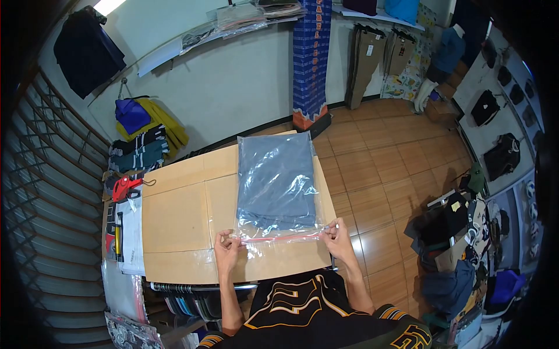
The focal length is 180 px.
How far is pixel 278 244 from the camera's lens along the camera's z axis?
528mm

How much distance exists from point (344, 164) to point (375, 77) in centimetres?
113.2

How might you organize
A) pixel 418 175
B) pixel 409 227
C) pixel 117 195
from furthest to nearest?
1. pixel 418 175
2. pixel 409 227
3. pixel 117 195

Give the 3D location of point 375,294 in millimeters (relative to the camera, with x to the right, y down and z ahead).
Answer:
(873, 1021, 1144)

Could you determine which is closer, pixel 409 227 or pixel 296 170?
pixel 296 170

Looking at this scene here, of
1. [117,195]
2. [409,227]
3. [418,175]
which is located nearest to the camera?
[117,195]

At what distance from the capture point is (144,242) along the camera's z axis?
585 millimetres

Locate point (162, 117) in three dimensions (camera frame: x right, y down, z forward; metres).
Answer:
(-0.987, -0.529, 1.253)

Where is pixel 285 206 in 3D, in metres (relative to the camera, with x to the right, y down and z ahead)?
(0.028, 0.087, 0.551)

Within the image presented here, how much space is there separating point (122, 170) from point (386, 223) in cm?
212.1

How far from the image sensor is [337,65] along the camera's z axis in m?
1.46

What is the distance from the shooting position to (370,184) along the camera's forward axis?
1.53 metres

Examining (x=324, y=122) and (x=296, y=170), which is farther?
(x=324, y=122)

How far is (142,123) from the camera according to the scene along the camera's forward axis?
1.12m

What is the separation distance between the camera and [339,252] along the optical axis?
428 mm

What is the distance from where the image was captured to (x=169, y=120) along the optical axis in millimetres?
1357

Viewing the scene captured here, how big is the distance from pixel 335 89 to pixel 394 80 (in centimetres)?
90.6

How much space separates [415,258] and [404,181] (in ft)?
2.61

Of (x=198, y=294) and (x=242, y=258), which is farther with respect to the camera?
(x=198, y=294)

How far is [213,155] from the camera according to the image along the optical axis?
26.99 inches

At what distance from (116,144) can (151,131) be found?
0.33 m

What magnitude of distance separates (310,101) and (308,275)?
1.42 metres

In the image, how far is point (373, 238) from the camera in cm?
135.4
